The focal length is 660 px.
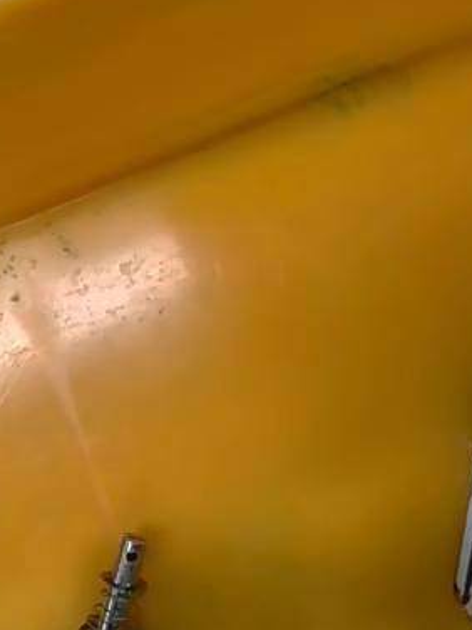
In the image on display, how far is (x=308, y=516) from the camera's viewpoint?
5.28 inches

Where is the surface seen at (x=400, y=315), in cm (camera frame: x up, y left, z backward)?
(0.0, -3.2, -13.4)

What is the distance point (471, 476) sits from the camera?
0.133 m

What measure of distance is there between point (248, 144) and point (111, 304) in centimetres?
4.3

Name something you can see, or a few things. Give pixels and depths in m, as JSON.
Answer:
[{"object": "yellow bin", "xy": [271, 84], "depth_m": 0.121}]

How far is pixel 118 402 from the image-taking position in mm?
136

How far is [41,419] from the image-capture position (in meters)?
0.137

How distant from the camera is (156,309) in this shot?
0.136m

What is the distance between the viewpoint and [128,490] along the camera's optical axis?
13.6 centimetres

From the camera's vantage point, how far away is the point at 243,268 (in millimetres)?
136

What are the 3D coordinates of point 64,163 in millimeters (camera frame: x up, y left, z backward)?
(28, 32, -120)

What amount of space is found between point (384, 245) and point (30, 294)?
7.3 cm

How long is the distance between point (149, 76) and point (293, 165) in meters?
0.043

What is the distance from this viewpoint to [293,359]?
135 mm
